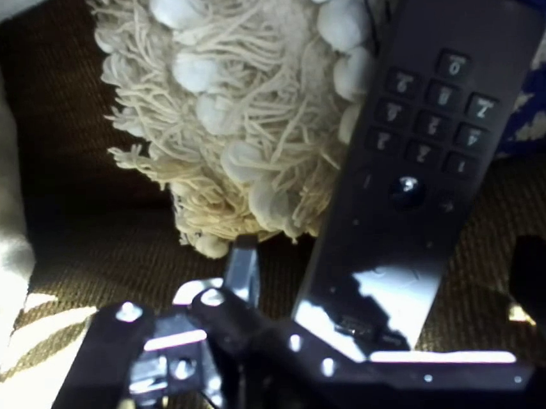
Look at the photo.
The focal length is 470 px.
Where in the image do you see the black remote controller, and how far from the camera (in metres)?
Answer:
(413, 180), 0.146 meters
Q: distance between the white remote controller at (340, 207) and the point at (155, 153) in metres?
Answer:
Not visible.
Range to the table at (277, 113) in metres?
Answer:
Not in the image.
